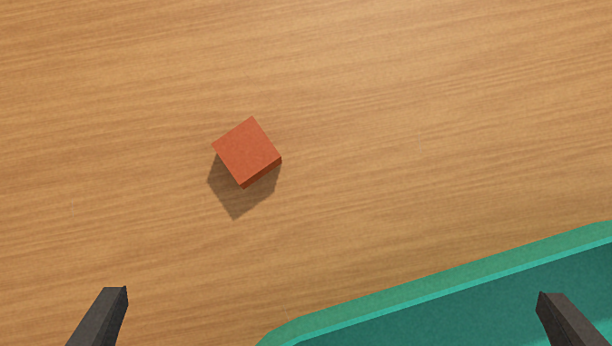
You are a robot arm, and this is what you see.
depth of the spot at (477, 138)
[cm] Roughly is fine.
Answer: About 31 centimeters.
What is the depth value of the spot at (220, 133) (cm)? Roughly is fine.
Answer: About 30 centimeters.
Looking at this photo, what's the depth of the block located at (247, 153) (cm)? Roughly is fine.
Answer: About 28 centimeters.
